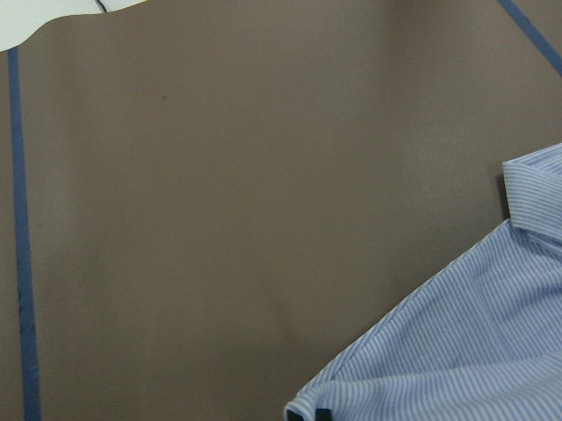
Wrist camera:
**Question:** Find the depth of the spot at pixel (384, 158). Give it in millimetres. A rough figure will do.
**Answer:** 276 millimetres

**Question:** how far between the spot at pixel (199, 387) and the spot at pixel (384, 158)
Give it in millimetres. A rough figure will do.
**Answer:** 184 millimetres

**Question:** Report the depth value at the spot at pixel (99, 367). Give it in millimetres. A rough figure will do.
**Answer:** 241 millimetres

**Question:** Which is nearest the camera out of the spot at pixel (192, 219) and the spot at pixel (199, 387)?
**Answer:** The spot at pixel (199, 387)

**Question:** Need depth of the spot at pixel (464, 13) from the camera. Give it in millimetres. A rough figure will do.
**Answer:** 319 millimetres

**Question:** The spot at pixel (173, 46) or the spot at pixel (250, 166): which one is nearer the camera?
**Answer:** The spot at pixel (250, 166)

